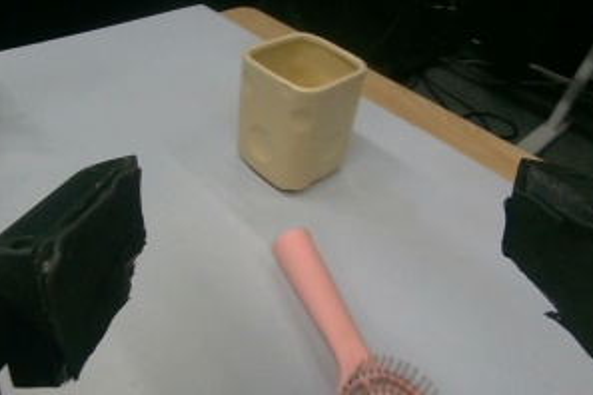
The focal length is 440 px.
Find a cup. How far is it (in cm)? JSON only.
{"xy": [298, 108], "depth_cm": 31.8}
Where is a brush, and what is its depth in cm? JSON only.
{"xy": [326, 314], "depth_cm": 27.3}
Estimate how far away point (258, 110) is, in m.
0.35
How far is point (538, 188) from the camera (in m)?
0.08
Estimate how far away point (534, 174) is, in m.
0.08
